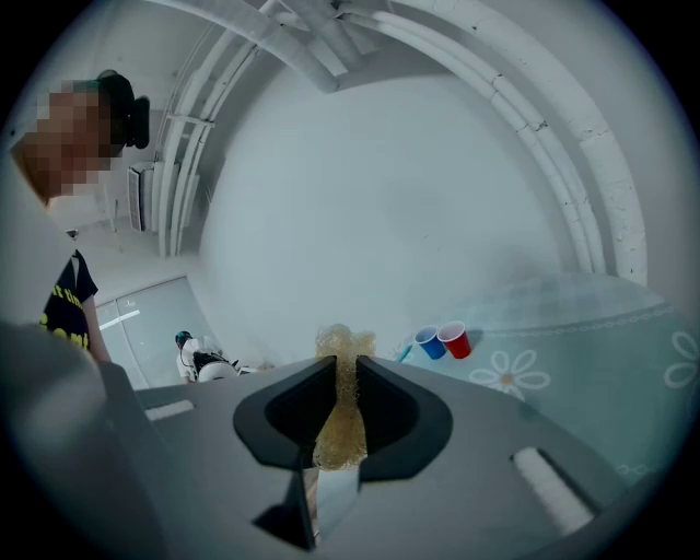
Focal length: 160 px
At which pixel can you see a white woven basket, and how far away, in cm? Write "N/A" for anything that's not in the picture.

N/A

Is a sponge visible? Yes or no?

yes

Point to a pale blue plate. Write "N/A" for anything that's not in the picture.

N/A

